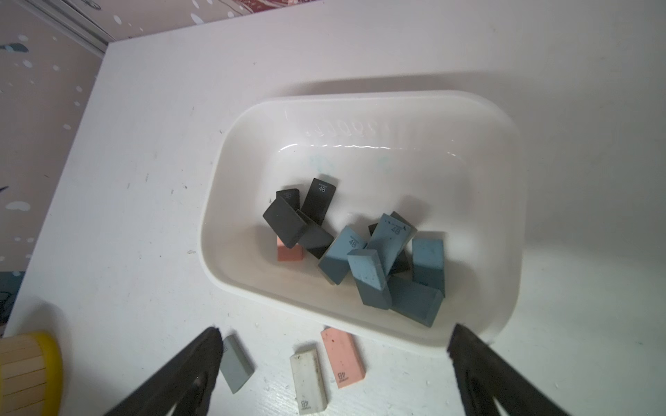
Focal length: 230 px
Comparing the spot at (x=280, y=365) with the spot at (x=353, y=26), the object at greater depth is the spot at (x=353, y=26).
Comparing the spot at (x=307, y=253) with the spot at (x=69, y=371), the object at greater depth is the spot at (x=69, y=371).
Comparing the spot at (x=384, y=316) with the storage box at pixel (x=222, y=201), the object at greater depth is the storage box at pixel (x=222, y=201).
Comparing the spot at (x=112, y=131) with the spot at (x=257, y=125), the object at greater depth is the spot at (x=112, y=131).
